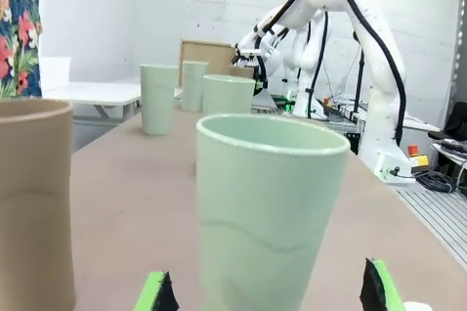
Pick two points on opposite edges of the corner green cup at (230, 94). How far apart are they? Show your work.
True size ≈ 8.0 cm
Endpoints: (203, 94), (253, 94)
Apparent size = 253 − 203 = 50 px
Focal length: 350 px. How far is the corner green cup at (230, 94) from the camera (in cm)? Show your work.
Distance from the camera = focal length × true size / apparent size = 350 × 8.0 / 50 = 56.0 cm
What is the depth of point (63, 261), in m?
0.237
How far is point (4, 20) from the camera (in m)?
0.593
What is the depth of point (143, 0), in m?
3.457
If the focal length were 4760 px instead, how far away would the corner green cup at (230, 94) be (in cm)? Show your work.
Distance from the camera = focal length × true size / apparent size = 4760 × 8.0 / 50 = 761.6 cm
